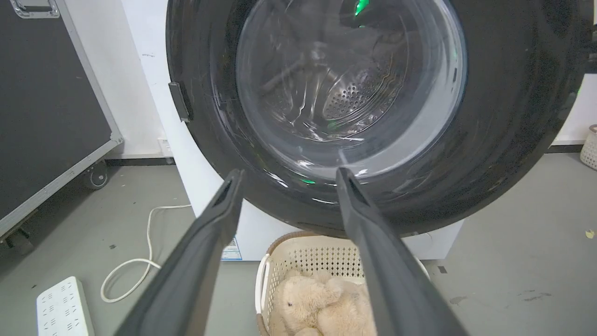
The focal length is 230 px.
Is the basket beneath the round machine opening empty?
No, the basket is not empty.
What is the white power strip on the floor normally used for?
It is normally used for supplying electricity to several devices from a single outlet.
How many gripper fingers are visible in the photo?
Two gripper fingers are visible.
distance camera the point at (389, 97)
40.5 centimetres
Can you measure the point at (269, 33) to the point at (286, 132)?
17.0 centimetres
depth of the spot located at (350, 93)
40.8 centimetres
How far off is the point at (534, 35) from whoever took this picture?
25.5 centimetres
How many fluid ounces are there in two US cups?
16 fluid ounces
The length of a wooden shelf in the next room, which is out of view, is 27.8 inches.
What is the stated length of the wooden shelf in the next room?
The stated length of the wooden shelf is 27.8 inches.
